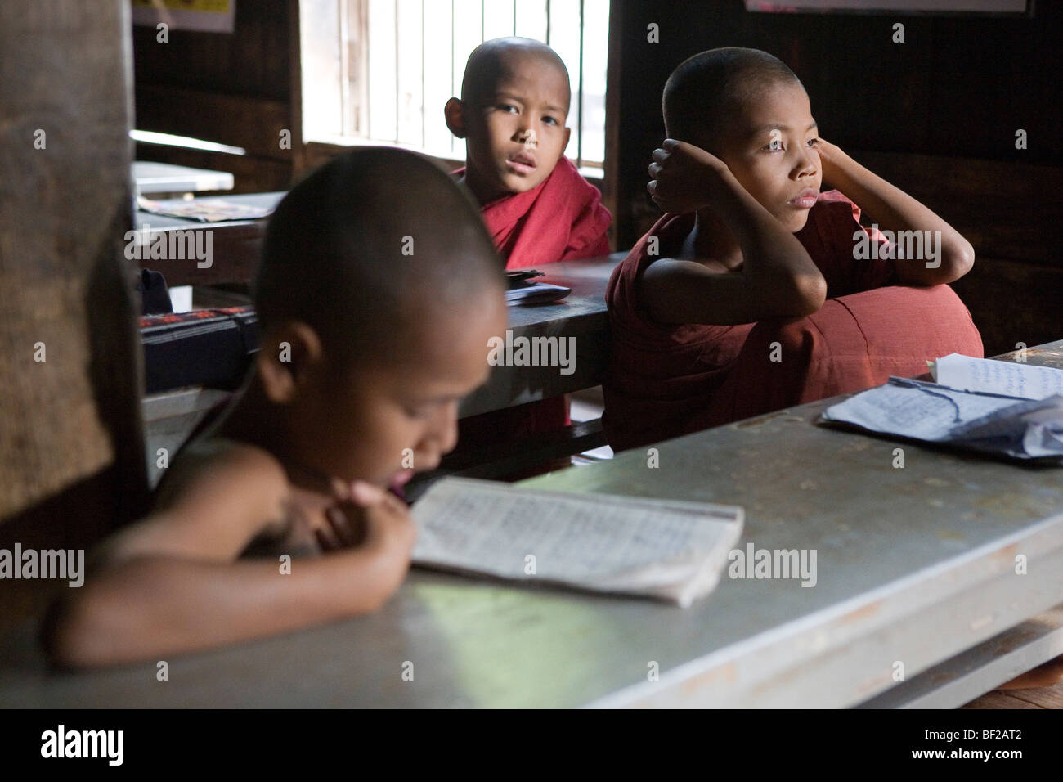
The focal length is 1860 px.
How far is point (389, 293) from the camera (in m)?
1.450
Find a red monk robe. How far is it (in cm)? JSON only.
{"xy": [742, 353], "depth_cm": 228.2}
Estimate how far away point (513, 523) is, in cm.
158.8
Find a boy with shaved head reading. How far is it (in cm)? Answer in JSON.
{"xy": [309, 424], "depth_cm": 149.4}
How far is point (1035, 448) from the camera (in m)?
1.794
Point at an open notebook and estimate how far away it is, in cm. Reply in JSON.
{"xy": [575, 538], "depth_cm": 155.6}
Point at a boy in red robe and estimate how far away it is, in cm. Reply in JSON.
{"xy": [524, 185], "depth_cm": 302.1}
